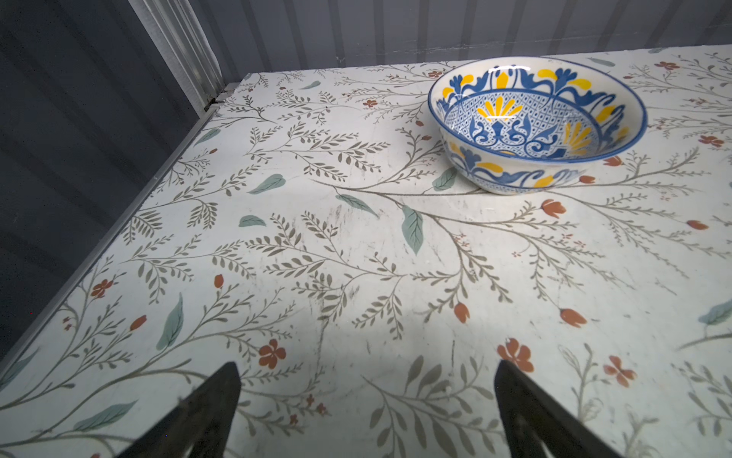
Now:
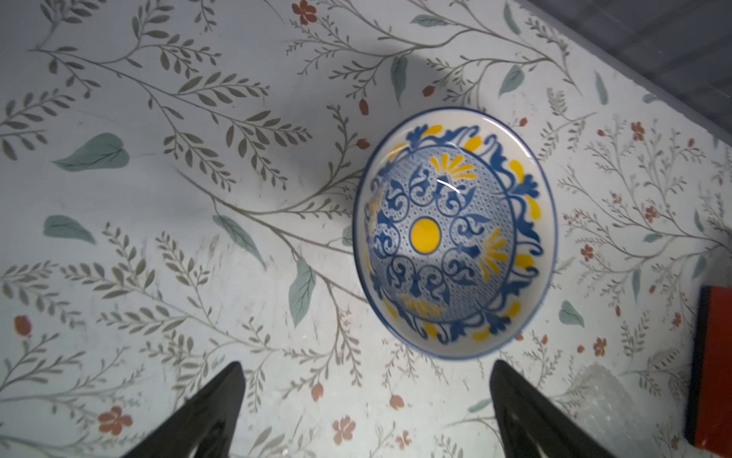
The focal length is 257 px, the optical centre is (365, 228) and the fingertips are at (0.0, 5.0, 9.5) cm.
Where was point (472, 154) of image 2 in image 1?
[506, 89]
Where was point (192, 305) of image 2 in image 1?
[328, 251]
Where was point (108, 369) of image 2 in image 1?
[268, 306]
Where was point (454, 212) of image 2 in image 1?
[521, 141]
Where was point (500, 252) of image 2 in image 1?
[581, 133]
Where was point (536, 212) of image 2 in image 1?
[585, 83]
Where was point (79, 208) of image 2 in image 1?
[258, 209]
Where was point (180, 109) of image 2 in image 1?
[311, 154]
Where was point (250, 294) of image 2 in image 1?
[370, 236]
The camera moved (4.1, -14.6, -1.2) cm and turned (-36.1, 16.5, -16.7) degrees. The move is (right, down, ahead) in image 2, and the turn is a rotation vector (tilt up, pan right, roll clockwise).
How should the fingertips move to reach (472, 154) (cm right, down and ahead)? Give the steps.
In image 1: (506, 89)
Lens distortion: small
Corrected for the turn = (506, 89) rotated by (36.1, -16.5, 16.7) degrees = (563, -127)
Disparity in y = -127 - 154 = -281 px
Pixels from centre = -127 - 228 = -355 px
Depth = (focal length × move down - pixels from centre × move ahead) / disparity = (257 × (-14.6) - (-355) × (-1.2)) / (-281) = (-3752.2 - 426) / (-281) = -4178.2 / (-281) = 14.9 cm
Right of the camera ≈ 6.2 cm
Down from the camera ≈ -4.0 cm
Offset = (right, down, depth) - fingertips = (6.2, -4.0, 14.9) - (0.0, 5.0, 9.5) = (6.2, -9.0, 5.4) cm
Would closing now pinch that exact spot? no
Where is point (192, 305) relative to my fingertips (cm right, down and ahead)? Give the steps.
In image 1: (328, 251)
Lens distortion: small
Corrected for the turn = (328, 251) rotated by (36.1, -16.5, 16.7) degrees = (252, 38)
Disparity in y = 38 - 305 = -267 px
Pixels from centre = 38 - 228 = -190 px
Depth = (focal length × move down - pixels from centre × move ahead) / disparity = (257 × (-14.6) - (-190) × (-1.2)) / (-267) = (-3752.2 - 228) / (-267) = -3980.2 / (-267) = 14.9 cm
Right of the camera ≈ -10.1 cm
Down from the camera ≈ 4.2 cm
Offset = (right, down, depth) - fingertips = (-10.1, 4.2, 14.9) - (0.0, 5.0, 9.5) = (-10.1, -0.8, 5.4) cm
Would closing now pinch that exact spot? no
